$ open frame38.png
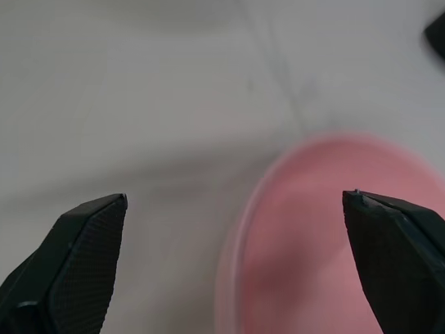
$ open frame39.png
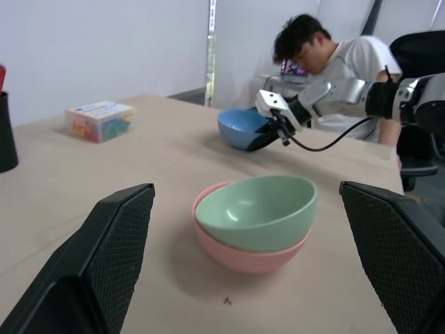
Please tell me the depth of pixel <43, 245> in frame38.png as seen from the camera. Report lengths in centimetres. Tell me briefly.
It's about 6.5 centimetres away.
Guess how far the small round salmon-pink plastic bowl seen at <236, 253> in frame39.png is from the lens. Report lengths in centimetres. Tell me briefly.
Approximately 26.0 centimetres.
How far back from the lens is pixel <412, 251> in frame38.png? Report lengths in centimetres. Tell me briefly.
Approximately 6.8 centimetres.
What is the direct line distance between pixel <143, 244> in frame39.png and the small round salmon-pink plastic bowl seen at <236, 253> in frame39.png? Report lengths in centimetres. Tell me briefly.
~18.3 centimetres
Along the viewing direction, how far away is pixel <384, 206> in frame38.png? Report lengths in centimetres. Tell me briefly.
About 8.2 centimetres from the camera.
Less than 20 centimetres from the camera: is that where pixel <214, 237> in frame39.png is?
No.
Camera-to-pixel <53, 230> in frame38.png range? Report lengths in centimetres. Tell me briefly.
Looks like 6.9 centimetres.
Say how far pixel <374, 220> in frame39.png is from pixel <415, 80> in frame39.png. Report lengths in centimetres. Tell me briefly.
About 40.7 centimetres.
